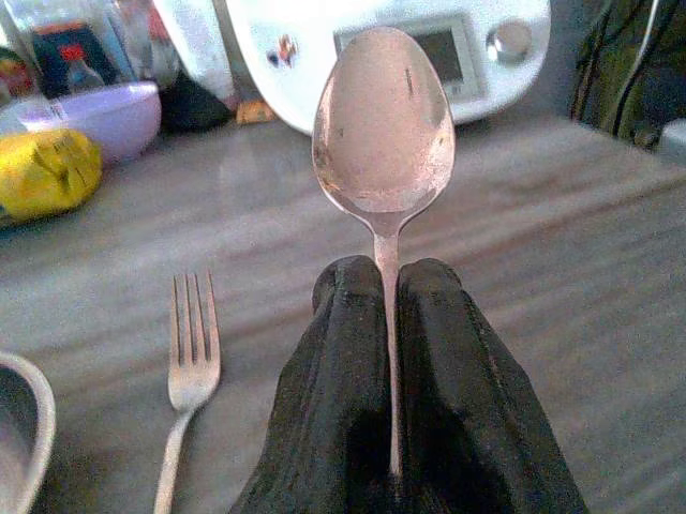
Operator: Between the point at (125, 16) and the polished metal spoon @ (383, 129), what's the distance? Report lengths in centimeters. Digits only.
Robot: 55.2
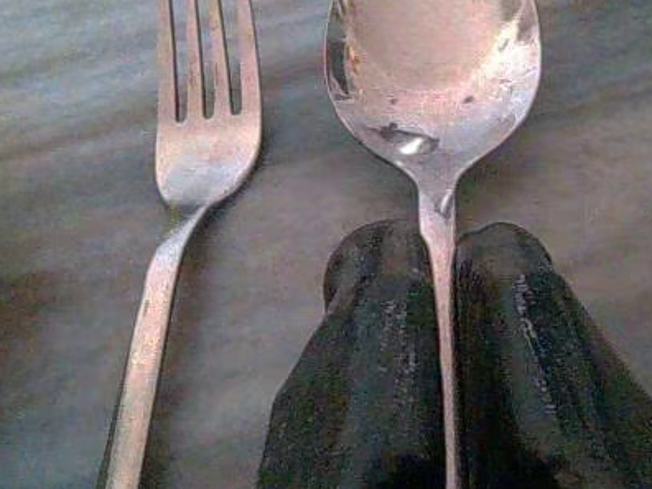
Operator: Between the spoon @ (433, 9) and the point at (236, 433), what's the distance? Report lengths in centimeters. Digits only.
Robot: 8.4
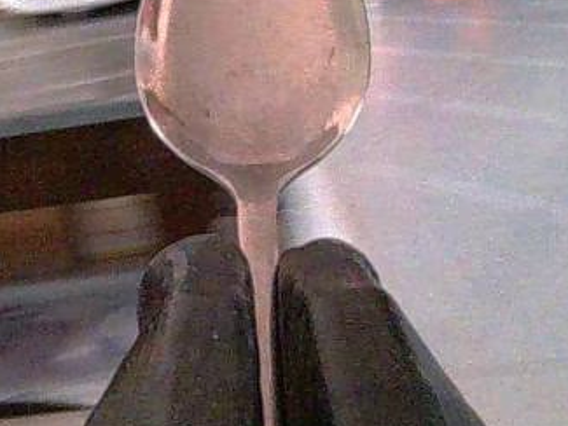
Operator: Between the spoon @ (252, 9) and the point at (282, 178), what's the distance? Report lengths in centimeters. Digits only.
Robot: 3.2
